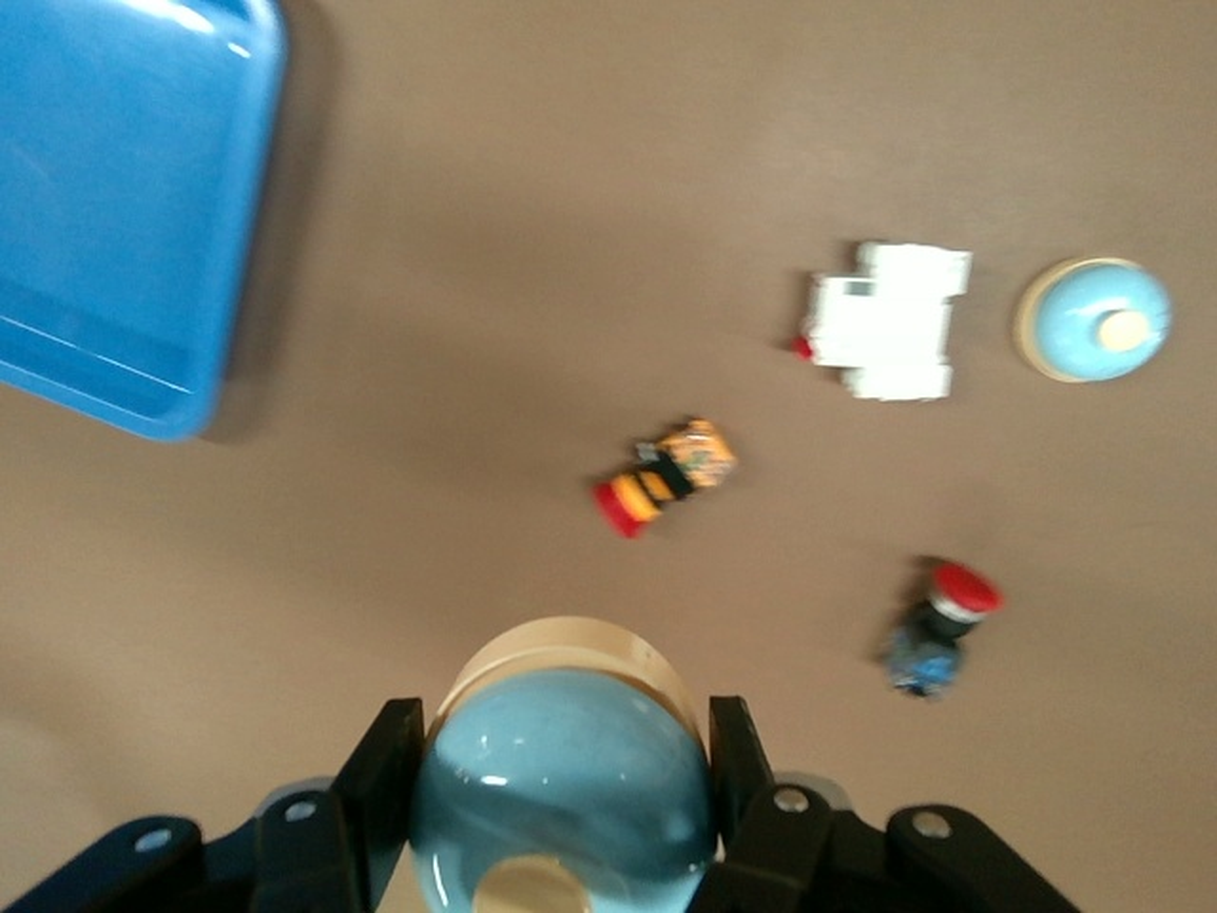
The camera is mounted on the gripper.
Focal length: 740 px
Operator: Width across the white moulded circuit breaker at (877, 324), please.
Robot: 6.8 centimetres.
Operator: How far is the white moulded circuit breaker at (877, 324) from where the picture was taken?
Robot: 36.5 centimetres.
